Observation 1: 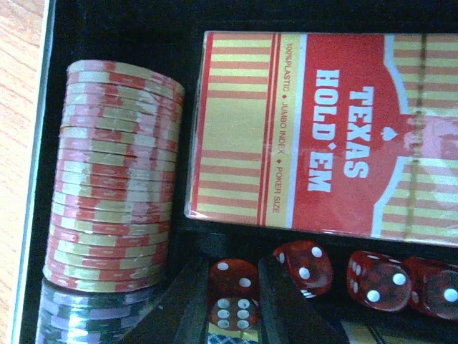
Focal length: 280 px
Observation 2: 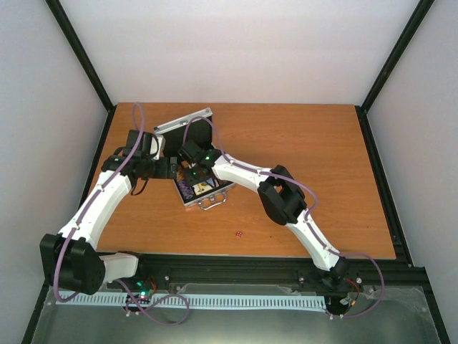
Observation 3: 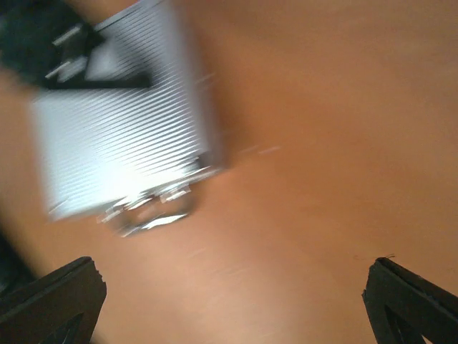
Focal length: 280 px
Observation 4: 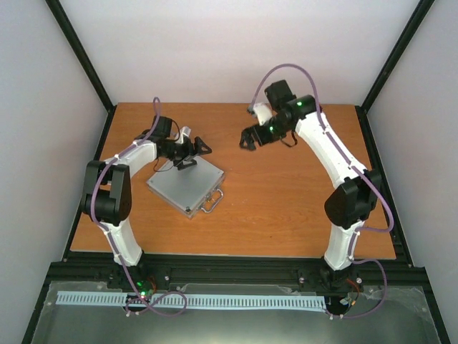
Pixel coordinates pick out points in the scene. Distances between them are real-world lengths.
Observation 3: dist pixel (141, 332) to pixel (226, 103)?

30.6 cm.

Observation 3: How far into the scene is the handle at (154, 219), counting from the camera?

35.5 cm.

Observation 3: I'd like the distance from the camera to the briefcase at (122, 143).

30.7 cm.

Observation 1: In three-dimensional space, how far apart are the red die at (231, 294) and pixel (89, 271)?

4.2 cm.

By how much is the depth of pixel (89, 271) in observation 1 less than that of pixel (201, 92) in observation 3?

26.0 cm.

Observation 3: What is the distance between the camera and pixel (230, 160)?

33.0 cm.

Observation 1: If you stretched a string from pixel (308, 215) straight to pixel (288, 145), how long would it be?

2.3 cm.

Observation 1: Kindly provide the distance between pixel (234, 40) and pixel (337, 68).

3.6 cm.

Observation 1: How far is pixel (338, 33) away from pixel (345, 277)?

8.5 cm.

